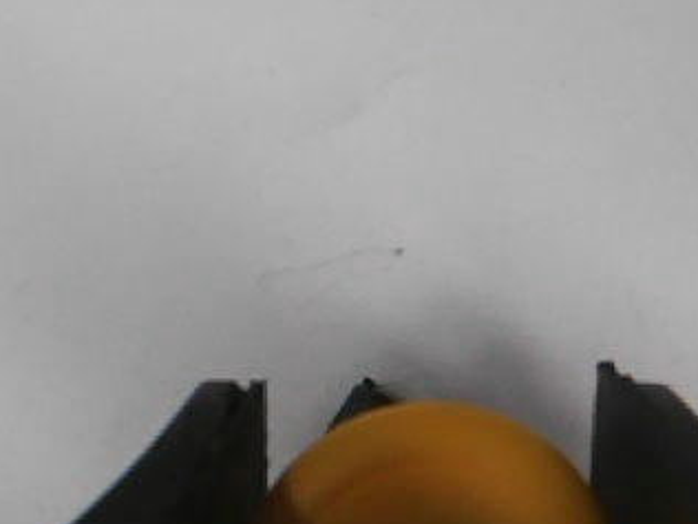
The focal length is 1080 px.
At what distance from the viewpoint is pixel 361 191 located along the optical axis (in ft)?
0.606

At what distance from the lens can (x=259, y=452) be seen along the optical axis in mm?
124

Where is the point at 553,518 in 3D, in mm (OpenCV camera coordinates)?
(20, 25, 105)

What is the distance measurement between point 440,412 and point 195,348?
79 millimetres

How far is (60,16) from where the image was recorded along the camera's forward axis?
190 millimetres

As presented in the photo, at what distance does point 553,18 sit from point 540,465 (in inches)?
4.02

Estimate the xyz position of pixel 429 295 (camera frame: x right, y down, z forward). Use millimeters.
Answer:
(14, 6, 182)

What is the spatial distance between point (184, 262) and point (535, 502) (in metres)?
0.094

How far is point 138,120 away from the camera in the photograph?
18.8 centimetres

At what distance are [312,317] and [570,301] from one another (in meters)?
0.044

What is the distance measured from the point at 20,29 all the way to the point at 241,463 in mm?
108

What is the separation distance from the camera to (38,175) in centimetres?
18.7

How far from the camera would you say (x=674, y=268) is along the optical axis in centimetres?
18.1

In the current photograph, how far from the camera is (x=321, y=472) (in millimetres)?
109

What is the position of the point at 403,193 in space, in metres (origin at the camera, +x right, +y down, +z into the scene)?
(0.009, -0.012, 0.184)

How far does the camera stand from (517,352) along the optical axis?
181 millimetres

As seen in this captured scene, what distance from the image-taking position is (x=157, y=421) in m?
0.182
